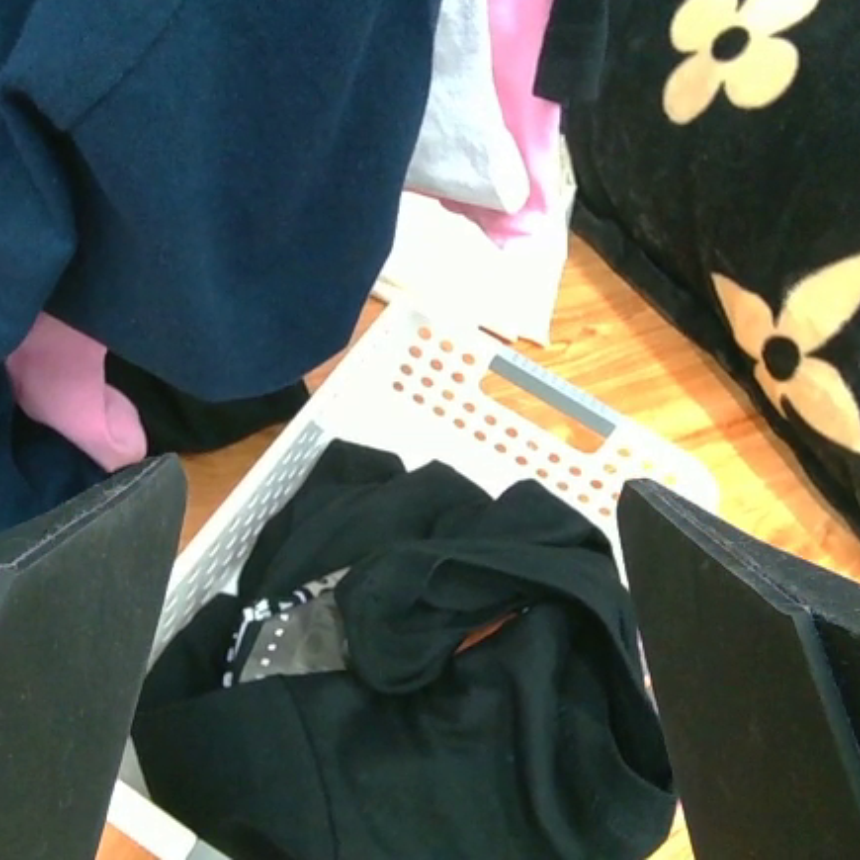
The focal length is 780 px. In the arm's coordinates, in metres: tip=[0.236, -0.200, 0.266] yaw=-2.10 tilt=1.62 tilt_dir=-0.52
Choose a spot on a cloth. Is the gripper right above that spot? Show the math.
Cloth: at (513, 746)
Spot straight below the gripper: (256, 758)
Error right in the image ≈ 0.099 m
Error up in the image ≈ 0.015 m
Image right, in the arm's axes = (cos(yaw), sin(yaw)) = (cos(-2.10), sin(-2.10)) = (-0.505, -0.863)
Image up, in the arm's axes = (-sin(yaw), cos(yaw)) = (0.863, -0.505)
Move = error right × image right + error up × image up = 0.099 × (-0.505, -0.863) + 0.015 × (0.863, -0.505) = (-0.037, -0.093) m
Goal = tip + move = (0.236, -0.200) + (-0.037, -0.093) = (0.199, -0.293) m
Distance to move = √((-0.037)² + (-0.093)²) = 0.100 m
Lined up (within 0.02 m)? 0.100 ≥ 0.02, so no
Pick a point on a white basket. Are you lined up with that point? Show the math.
White basket: at (406, 396)
Spot straight below the gripper: (256, 758)
Error right in the image ≈ 0.066 m
Error up in the image ≈ 0.236 m
Image right, in the arm's axes = (cos(yaw), sin(yaw)) = (cos(-2.10), sin(-2.10)) = (-0.505, -0.863)
Image up, in the arm's axes = (-sin(yaw), cos(yaw)) = (0.863, -0.505)
Move = error right × image right + error up × image up = 0.066 × (-0.505, -0.863) + 0.236 × (0.863, -0.505) = (0.170, -0.176) m
Goal = tip + move = (0.236, -0.200) + (0.170, -0.176) = (0.406, -0.376) m
Distance to move = √(0.170² + (-0.176)²) = 0.245 m
Lined up (within 0.02 m)? 0.245 ≥ 0.02, so no
